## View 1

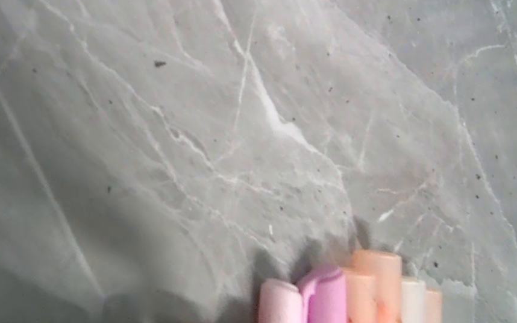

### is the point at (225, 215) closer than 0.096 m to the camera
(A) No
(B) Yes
(A) No

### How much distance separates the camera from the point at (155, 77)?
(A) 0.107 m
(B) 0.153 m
(A) 0.107 m

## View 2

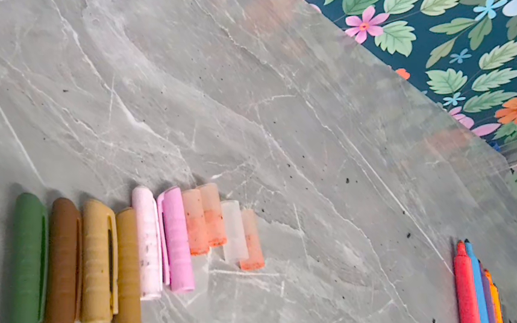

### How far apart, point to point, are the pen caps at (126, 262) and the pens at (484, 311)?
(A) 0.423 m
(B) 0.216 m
(A) 0.423 m

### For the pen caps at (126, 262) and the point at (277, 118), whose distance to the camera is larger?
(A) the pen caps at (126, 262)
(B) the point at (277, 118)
(B) the point at (277, 118)

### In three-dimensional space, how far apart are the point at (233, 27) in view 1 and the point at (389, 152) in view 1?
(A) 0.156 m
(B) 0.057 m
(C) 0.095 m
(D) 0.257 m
(C) 0.095 m

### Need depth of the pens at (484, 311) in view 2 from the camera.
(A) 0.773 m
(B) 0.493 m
(B) 0.493 m

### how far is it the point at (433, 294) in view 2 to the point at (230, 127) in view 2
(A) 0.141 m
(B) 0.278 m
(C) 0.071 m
(B) 0.278 m

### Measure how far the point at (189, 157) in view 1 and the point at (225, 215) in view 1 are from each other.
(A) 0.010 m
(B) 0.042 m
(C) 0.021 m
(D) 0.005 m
(C) 0.021 m

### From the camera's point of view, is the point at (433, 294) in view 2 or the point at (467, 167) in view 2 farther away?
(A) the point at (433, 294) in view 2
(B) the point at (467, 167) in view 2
(B) the point at (467, 167) in view 2

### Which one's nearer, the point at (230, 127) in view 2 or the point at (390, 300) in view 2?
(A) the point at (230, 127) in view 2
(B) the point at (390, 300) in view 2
(A) the point at (230, 127) in view 2

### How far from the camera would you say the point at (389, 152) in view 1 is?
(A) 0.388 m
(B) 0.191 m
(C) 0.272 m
(B) 0.191 m

